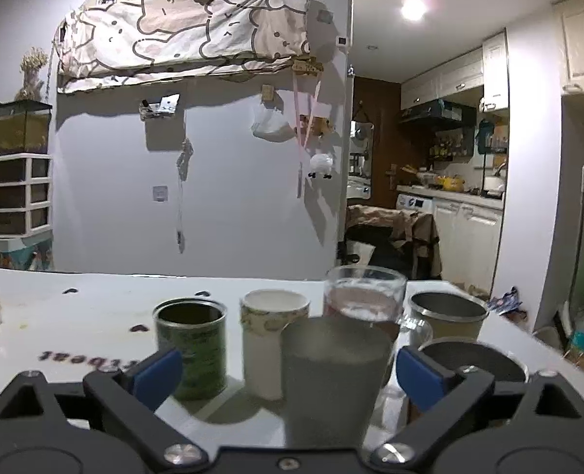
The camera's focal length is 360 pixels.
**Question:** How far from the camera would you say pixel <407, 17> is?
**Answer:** 178.8 cm

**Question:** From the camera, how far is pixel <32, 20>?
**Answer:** 102.0 cm

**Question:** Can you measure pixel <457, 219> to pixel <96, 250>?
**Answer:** 210.5 cm

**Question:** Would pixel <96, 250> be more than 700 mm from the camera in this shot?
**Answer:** yep

